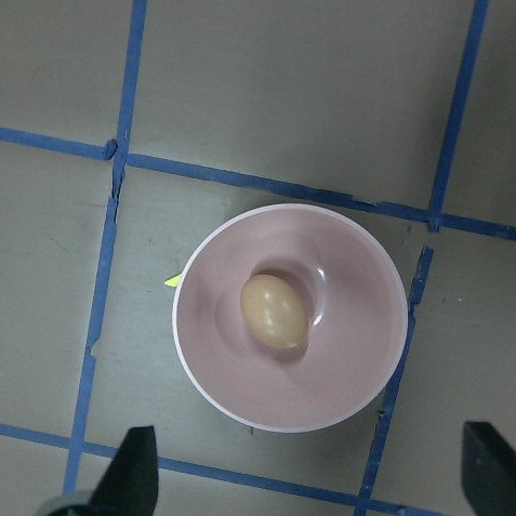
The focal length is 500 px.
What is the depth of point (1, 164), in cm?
37.6
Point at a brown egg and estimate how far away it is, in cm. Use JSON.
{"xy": [275, 313], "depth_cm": 35.0}
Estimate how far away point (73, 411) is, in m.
0.406
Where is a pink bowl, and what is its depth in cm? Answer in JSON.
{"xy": [311, 386], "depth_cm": 36.1}
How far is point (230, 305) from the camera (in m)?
0.377
